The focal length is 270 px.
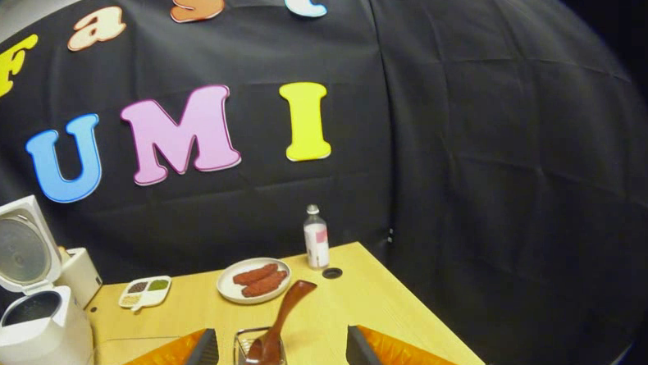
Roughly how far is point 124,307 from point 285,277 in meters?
0.473

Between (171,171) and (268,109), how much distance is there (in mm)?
383

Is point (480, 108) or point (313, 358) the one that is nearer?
point (313, 358)

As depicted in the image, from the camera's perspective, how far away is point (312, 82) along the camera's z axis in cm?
84.7

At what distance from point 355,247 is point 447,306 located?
0.468 meters

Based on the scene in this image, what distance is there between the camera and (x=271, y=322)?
1.520 feet

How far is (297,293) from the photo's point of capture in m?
0.333

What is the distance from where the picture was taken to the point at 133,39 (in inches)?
23.46

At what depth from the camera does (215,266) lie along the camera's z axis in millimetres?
814

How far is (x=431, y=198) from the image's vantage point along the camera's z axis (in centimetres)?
87.9

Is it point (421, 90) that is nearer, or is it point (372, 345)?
point (372, 345)

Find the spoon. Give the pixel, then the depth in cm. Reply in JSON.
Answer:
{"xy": [281, 317], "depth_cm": 32.9}

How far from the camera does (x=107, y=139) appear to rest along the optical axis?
0.622 metres

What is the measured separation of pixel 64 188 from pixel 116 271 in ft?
1.332

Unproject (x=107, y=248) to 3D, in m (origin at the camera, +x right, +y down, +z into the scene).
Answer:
(-0.750, 0.239, 0.658)

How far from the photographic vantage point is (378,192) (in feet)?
3.274

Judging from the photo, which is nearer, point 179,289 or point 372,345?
point 372,345

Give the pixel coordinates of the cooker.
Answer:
[35, 325]

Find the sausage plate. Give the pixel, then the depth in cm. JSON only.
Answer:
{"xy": [254, 280], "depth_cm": 62.3}

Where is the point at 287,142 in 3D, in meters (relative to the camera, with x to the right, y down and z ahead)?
(-0.115, -0.150, 0.845)
